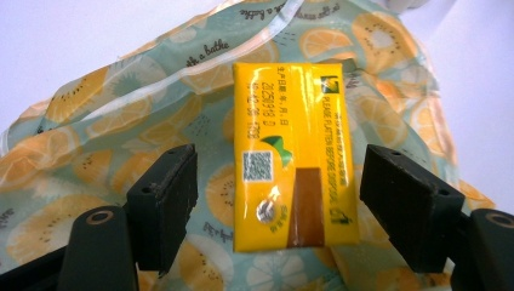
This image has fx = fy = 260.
Planning a pinch grasp on the yellow juice carton: how wide is it? [m]
Answer: 0.038 meters
Longest side of the yellow juice carton — how long? [m]
Answer: 0.060 meters
